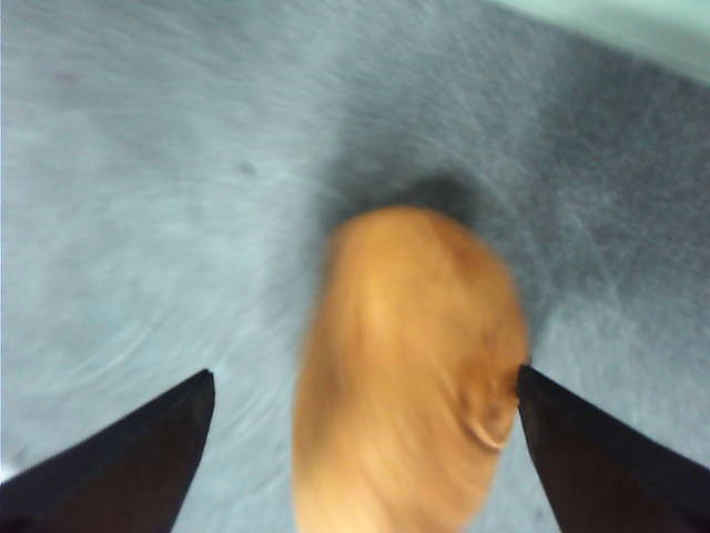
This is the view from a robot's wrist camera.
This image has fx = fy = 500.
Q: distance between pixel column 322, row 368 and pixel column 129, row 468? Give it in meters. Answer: 0.046
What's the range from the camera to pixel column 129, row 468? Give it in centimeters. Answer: 8.6
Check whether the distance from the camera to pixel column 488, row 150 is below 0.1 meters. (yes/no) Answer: No.
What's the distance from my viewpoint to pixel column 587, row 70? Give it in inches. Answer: 5.5
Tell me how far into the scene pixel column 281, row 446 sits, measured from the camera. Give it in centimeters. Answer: 17.3
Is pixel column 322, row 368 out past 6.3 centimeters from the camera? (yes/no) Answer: Yes.
